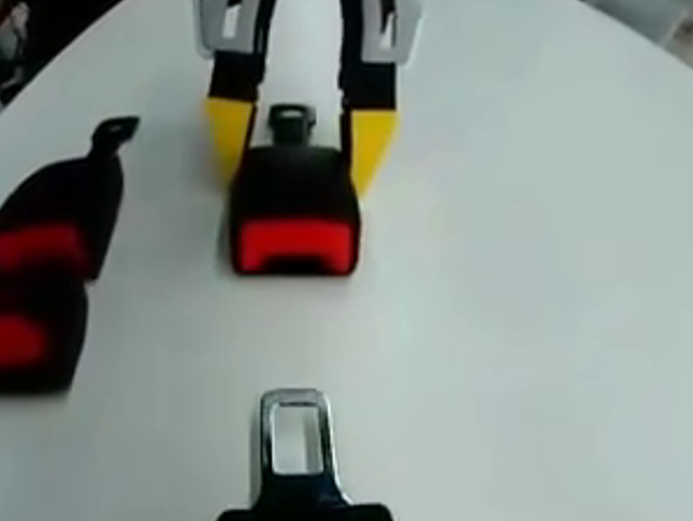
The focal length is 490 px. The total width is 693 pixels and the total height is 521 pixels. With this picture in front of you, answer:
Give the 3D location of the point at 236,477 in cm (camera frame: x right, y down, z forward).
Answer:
(-3.4, 6.7, 13.9)

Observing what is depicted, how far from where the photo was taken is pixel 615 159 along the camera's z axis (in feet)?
1.162

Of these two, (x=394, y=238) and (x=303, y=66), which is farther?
(x=303, y=66)

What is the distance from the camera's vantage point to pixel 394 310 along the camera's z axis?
199mm

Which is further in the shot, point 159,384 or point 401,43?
point 401,43

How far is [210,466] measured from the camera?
0.141 metres

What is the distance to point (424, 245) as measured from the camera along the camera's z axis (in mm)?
231

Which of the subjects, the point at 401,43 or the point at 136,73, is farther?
the point at 136,73

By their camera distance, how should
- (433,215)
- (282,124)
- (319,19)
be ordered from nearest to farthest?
(433,215), (282,124), (319,19)

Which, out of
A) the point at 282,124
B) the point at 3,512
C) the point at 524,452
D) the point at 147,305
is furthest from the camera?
the point at 282,124

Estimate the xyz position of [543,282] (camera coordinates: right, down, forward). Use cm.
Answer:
(9.5, 0.7, 22.5)

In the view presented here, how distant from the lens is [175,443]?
0.145 metres

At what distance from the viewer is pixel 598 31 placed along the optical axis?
82.9 centimetres

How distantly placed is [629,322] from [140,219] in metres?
0.244

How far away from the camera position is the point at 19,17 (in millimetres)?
1523

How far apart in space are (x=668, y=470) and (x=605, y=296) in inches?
3.71

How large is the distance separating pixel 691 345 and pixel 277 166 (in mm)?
227

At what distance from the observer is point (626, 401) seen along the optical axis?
18.1 cm

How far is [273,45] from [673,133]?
16.98 inches

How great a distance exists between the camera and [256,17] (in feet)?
0.653

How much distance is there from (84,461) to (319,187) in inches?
5.42

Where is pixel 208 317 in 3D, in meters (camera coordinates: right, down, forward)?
(-0.053, 0.021, 0.184)

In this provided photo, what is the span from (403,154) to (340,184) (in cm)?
9.9
